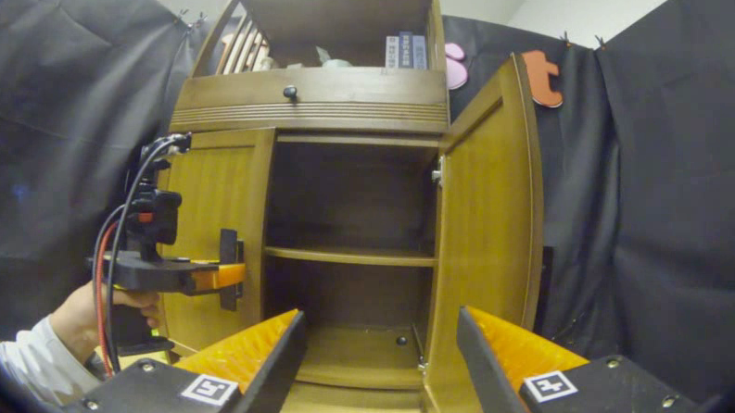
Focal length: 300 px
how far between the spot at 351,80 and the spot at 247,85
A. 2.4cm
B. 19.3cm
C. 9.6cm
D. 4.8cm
B
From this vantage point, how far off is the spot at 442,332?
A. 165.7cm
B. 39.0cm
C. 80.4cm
B
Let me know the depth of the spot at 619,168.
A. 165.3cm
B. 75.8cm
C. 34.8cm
B
